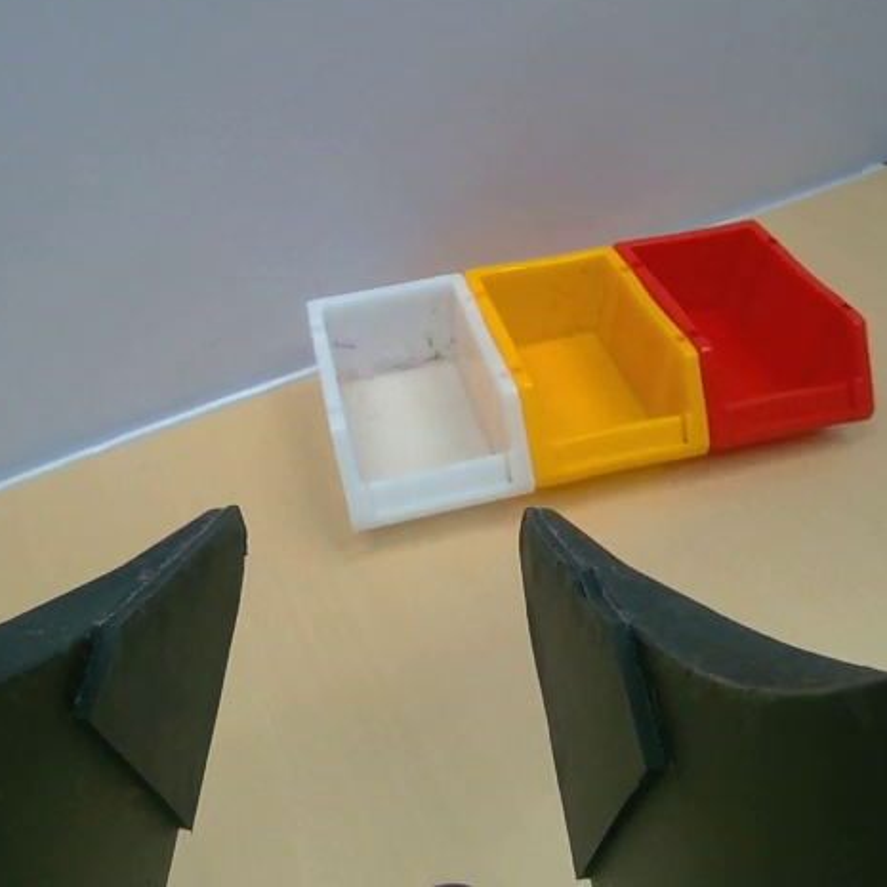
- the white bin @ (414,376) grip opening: 11.9 cm
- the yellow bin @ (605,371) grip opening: 11.9 cm
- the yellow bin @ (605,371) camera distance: 58.8 cm
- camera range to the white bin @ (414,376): 60.2 cm
